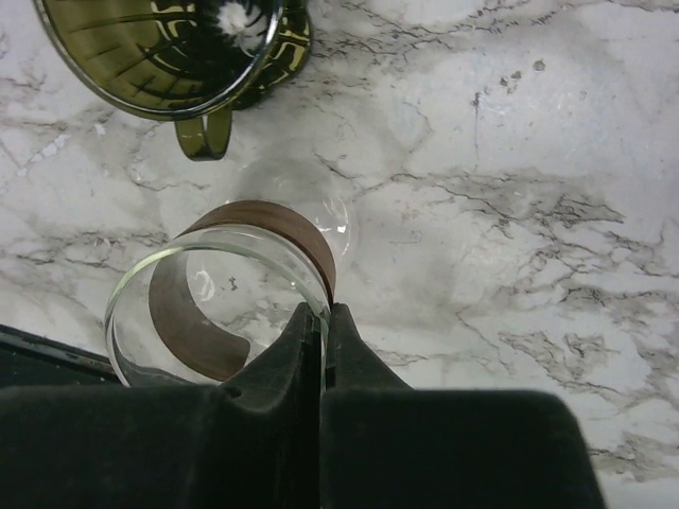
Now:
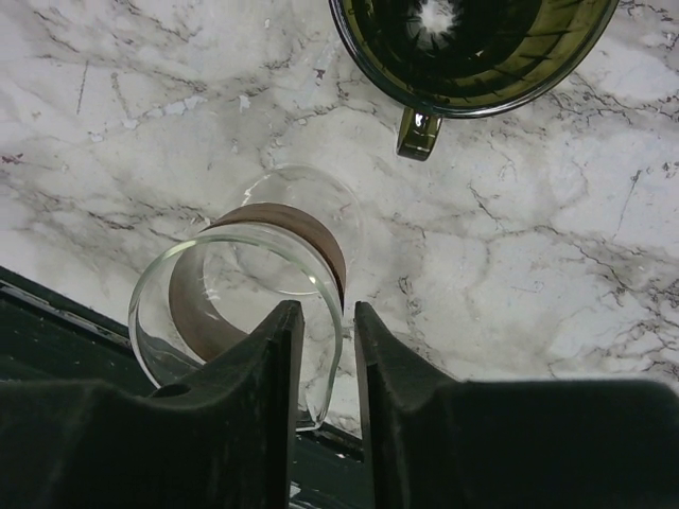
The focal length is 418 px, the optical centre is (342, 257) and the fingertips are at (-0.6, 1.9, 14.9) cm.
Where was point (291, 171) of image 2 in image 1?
[156, 180]
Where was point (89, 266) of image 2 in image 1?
[32, 301]
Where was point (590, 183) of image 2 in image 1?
[431, 120]
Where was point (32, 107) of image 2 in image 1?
out of view
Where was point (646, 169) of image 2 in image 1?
[483, 89]
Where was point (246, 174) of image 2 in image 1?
[122, 192]
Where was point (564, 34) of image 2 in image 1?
out of view
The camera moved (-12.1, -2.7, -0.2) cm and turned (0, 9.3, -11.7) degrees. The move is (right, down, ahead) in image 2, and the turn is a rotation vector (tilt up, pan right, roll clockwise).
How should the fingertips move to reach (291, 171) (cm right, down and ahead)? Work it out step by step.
In image 1: (156, 180)
Lens distortion: small
Corrected for the turn = (156, 180) rotated by (0, -9.3, 11.7) degrees = (90, 127)
Disparity in x = 90 − 291 = -201 px
Pixels from centre = 90 − 342 = -252 px
Depth = (focal length × move right − pixels from centre × move ahead) / disparity = (418 × (-12.1) − (-252) × (-0.2)) / (-201) = (-5057.8 − 50.4) / (-201) = -5108.2 / (-201) = 25.4 cm
Right of the camera = (x − centre x) × depth / focal length = (291 − 342) × 25.4 / 418 = -3.1 cm
Down from the camera = (y − centre y) × depth / focal length = (171 − 257) × 25.4 / 418 = -5.2 cm
From the fingertips = (right, down, depth) − fingertips = (-3.1, -5.2, 25.4) − (-0.6, 1.9, 14.9) = (-2.5, -7.1, 10.5) cm
If I closed now, would that point be between the fingertips? no
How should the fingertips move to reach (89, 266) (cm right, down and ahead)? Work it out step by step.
In image 1: (32, 301)
Lens distortion: small
Corrected for the turn = (32, 301) rotated by (0, -9.3, 11.7) degrees = (-92, 227)
Disparity in x = -92 − 89 = -181 px
Pixels from centre = -92 − 342 = -434 px
Depth = (focal length × move right − pixels from centre × move ahead) / disparity = (418 × (-12.1) − (-434) × (-0.2)) / (-181) = (-5057.8 − 86.8) / (-181) = -5144.6 / (-181) = 28.4 cm
Right of the camera ≈ -17.4 cm
Down from the camera ≈ 0.6 cm
From the fingertips = (right, down, depth) − fingertips = (-17.4, 0.6, 28.4) − (-0.6, 1.9, 14.9) = (-16.8, -1.3, 13.5) cm
If I closed now, would that point be between the fingertips? no
